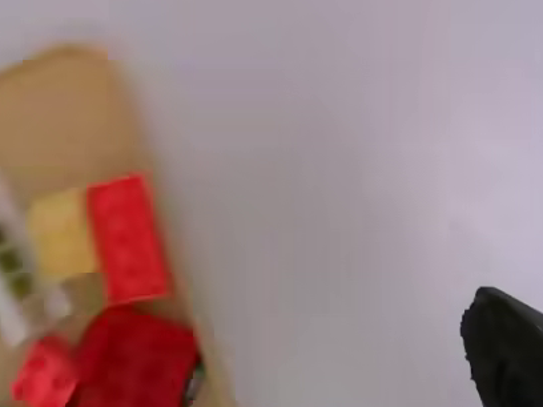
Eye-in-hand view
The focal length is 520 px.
If the red brick at <128, 236> were pushed sideways toward the image's middle, would it go left or right?
A) left B) right
Answer: B
If you stood in front of the camera facing into its lens, which hand would be on the side of the yellow block at <63, 233>: left or right?
A) right B) left
Answer: A
